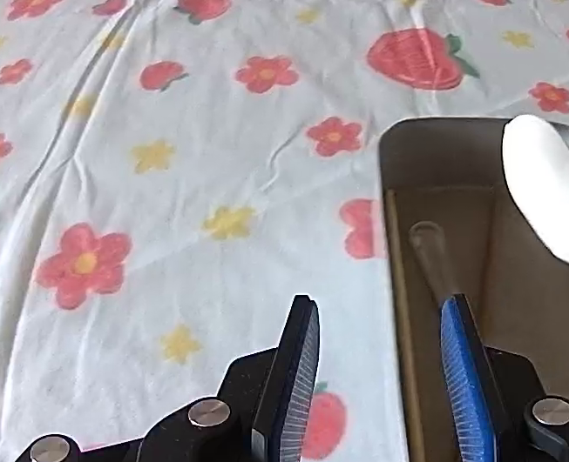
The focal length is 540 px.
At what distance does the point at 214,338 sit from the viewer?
0.841 feet

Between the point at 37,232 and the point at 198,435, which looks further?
the point at 37,232

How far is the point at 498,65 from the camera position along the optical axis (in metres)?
0.370

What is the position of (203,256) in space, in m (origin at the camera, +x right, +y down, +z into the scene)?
(-0.044, 0.014, 0.285)

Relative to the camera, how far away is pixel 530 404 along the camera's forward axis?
7.7 centimetres

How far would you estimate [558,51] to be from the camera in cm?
38.1

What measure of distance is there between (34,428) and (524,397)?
23.2 cm

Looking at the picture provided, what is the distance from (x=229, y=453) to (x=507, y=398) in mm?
47

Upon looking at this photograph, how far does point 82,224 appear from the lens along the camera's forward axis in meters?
0.302

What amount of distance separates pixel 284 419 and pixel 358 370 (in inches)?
6.49

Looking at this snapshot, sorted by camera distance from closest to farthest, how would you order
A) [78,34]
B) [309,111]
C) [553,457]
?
[553,457] → [309,111] → [78,34]

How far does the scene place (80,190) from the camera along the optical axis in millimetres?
317

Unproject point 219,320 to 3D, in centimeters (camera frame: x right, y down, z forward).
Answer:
(-3.3, 4.4, 26.2)

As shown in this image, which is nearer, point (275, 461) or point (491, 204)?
point (275, 461)

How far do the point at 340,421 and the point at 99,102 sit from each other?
0.898 feet

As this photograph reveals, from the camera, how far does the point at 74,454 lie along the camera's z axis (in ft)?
0.255

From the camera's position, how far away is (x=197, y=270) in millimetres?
280

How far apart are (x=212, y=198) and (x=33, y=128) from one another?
158mm

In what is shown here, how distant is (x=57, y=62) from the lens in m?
0.401

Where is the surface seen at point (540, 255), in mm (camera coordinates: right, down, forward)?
(139, 15, 269)

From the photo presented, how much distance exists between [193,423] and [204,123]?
284mm

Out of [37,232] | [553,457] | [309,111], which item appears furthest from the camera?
[309,111]
